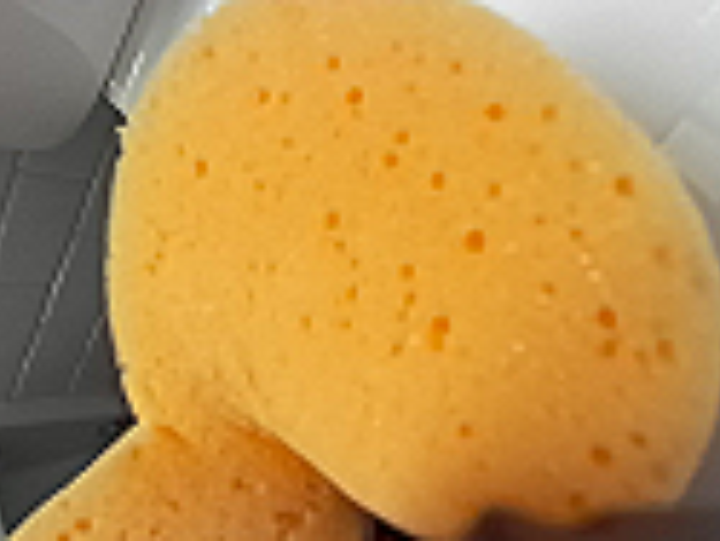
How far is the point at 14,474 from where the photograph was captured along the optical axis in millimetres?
714

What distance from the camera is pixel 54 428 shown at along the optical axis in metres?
0.74

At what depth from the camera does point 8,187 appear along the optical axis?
519 mm

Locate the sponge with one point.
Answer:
(411, 273)

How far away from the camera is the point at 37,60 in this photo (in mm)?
313

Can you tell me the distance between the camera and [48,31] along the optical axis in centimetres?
30.5

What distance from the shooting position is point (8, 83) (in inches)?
12.34
